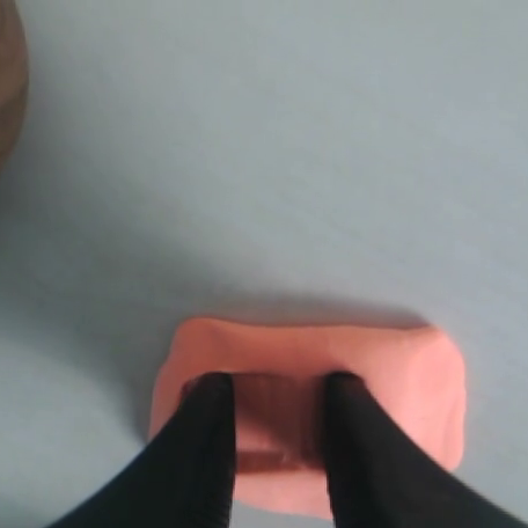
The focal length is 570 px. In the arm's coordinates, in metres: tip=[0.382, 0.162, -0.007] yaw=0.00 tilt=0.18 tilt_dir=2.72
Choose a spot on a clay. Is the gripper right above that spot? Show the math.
Clay: pixel (404, 371)
Spot straight below the gripper: (282, 415)
Offset right in the image ≈ 0.025 m
Offset up in the image ≈ 0.012 m
Image right, in the arm's axes = (cos(yaw), sin(yaw)) = (cos(0.00), sin(0.00)) = (1.000, 0.000)
Image up, in the arm's axes = (-sin(yaw), cos(yaw)) = (0.000, 1.000)
Move = offset right × image right + offset up × image up = 0.025 × (1.000, 0.000) + 0.012 × (0.000, 1.000) = (0.025, 0.012) m
Target = tip + move = (0.382, 0.162) + (0.025, 0.012) = (0.407, 0.174) m
Distance to move = √(0.025² + 0.012²) = 0.028 m
Lined up (within 0.02 m)? 0.028 ≥ 0.02, so no
